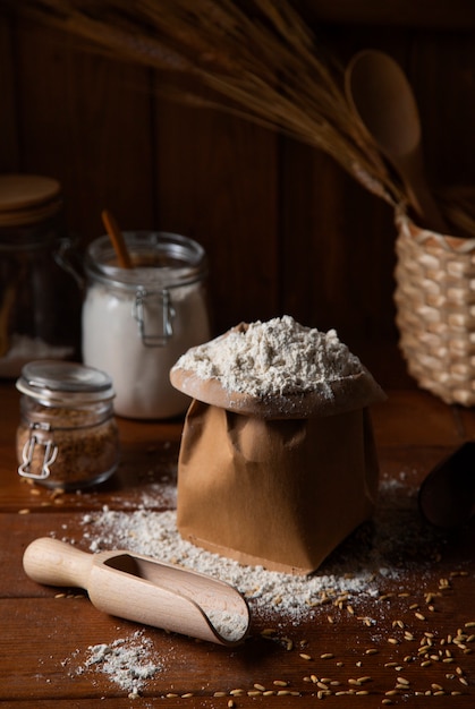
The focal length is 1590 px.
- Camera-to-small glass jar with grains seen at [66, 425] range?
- ~109.3 cm
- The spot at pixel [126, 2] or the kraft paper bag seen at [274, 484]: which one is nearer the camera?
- the kraft paper bag seen at [274, 484]
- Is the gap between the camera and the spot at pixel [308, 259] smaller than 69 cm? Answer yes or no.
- no
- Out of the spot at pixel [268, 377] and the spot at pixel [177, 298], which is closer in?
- the spot at pixel [268, 377]
